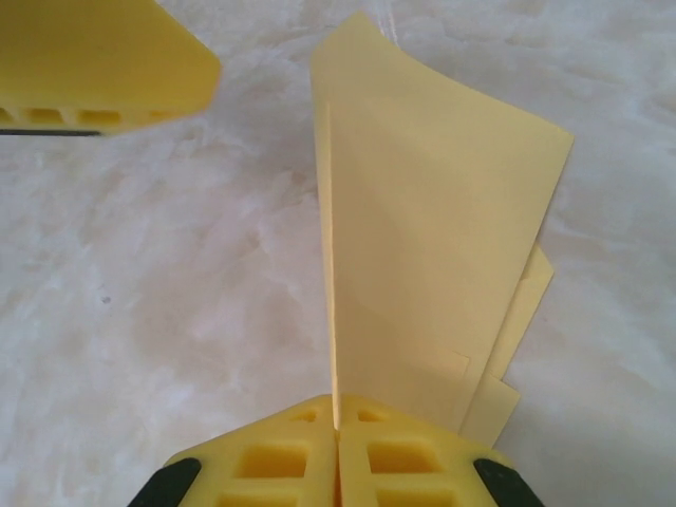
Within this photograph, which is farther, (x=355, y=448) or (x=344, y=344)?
(x=344, y=344)

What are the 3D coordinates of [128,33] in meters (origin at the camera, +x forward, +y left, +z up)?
(0.092, 0.047, 0.050)

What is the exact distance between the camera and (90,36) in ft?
0.291

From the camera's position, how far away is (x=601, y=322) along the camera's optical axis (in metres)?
0.116

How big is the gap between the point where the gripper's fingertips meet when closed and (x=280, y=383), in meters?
0.045

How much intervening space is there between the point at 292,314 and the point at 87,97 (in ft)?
0.292

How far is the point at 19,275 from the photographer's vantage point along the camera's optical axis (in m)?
0.211

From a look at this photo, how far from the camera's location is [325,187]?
7.07 inches

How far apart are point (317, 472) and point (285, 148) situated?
0.557 feet

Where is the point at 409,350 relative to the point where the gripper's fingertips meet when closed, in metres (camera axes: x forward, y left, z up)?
(0.034, -0.021, 0.007)

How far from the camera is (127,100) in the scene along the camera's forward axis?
0.092 meters

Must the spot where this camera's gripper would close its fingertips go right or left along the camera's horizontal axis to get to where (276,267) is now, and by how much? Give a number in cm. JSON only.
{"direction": "left", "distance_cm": 2.5}

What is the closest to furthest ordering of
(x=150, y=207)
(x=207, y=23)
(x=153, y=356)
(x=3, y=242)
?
1. (x=153, y=356)
2. (x=150, y=207)
3. (x=3, y=242)
4. (x=207, y=23)

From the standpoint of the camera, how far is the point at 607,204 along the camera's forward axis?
0.445ft

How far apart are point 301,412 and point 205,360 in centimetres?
7.9

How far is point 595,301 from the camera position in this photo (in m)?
0.119

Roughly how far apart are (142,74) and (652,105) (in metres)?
0.173

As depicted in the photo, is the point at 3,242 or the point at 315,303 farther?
the point at 3,242

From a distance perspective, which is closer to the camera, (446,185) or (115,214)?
(446,185)

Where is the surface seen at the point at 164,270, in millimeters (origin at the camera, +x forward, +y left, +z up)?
(181, 76, -6)

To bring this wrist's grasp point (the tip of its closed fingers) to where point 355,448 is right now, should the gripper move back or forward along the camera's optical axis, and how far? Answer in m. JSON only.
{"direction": "back", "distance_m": 0.027}

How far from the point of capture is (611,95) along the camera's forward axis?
0.162 meters

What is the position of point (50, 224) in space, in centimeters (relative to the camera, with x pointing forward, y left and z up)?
(23.0, 16.1, 1.9)

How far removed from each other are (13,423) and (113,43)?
0.150m

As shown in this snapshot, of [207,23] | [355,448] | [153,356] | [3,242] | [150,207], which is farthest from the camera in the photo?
[207,23]

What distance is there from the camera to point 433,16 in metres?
0.235

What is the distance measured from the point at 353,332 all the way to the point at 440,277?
3.4cm
